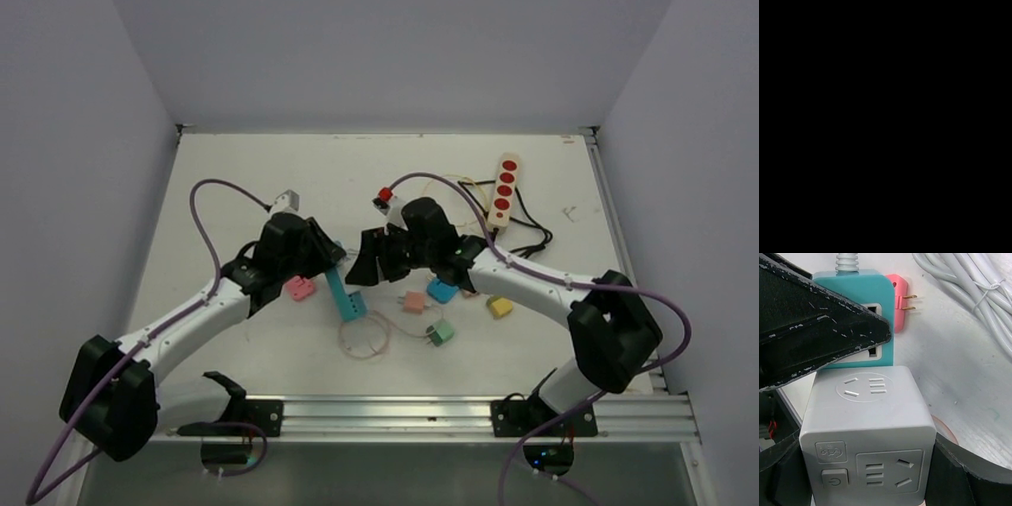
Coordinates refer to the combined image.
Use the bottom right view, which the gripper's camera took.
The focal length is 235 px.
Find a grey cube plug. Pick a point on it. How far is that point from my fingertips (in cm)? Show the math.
Where the fingertips would meet: pixel (868, 427), depth ≈ 14.9 cm
Grey cube plug: pixel (869, 432), depth ≈ 9.8 cm
Ahead = object depth − fingertip depth = 9.8 − 14.9 = -5.1 cm
Right of the fingertips ≈ 0.1 cm
Down from the fingertips ≈ -0.4 cm
Distance = √(ahead² + right² + down²) = √((-5.1)² + 0.1² + (-0.4)²) = 5.1 cm
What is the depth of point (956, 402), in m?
0.245
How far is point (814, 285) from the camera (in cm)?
11.0
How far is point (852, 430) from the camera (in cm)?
9.8
